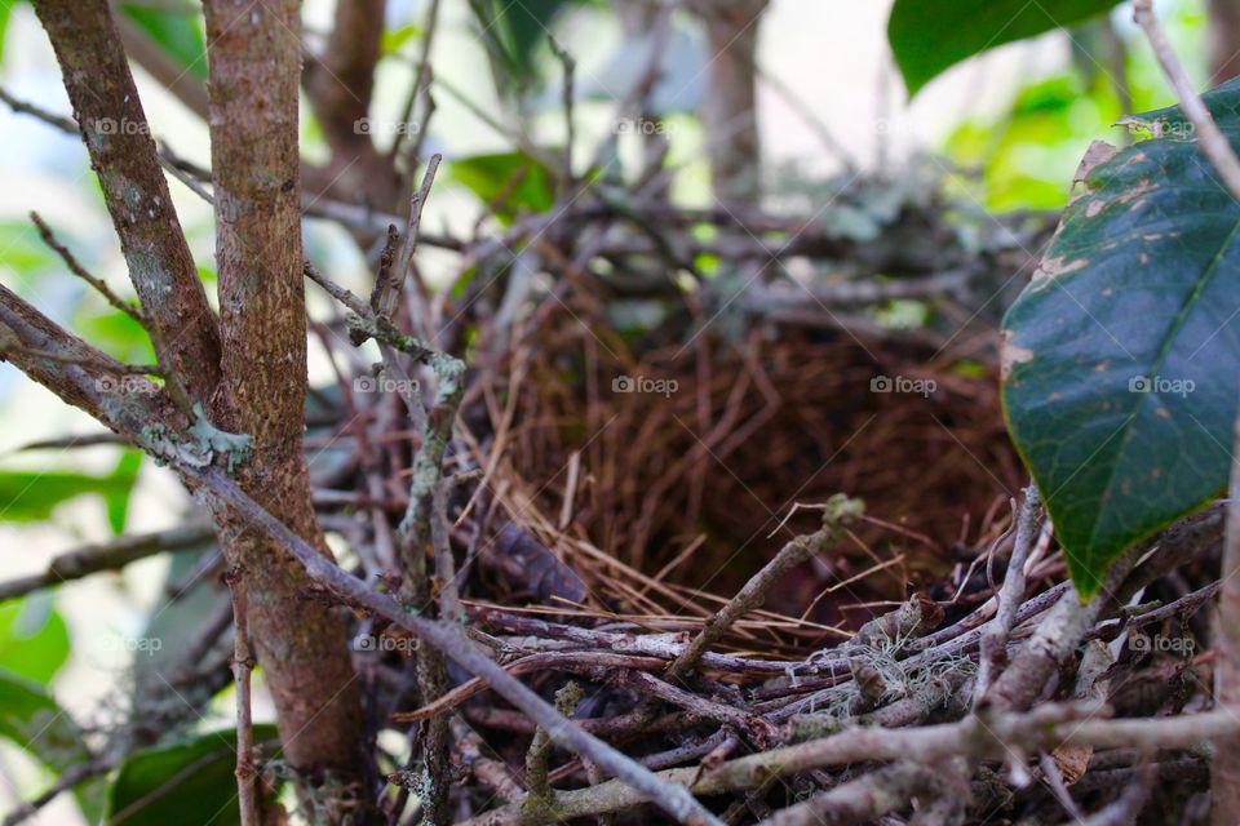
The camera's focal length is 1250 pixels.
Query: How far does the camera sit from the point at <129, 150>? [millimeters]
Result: Around 148 mm
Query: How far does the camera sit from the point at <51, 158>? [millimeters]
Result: Around 378 mm
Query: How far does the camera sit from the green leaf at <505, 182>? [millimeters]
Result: Around 310 mm
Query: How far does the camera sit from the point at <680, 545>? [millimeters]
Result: Around 269 mm
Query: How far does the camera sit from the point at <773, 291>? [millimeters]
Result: Around 309 mm
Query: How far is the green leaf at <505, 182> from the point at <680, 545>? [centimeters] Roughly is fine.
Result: Around 10 cm
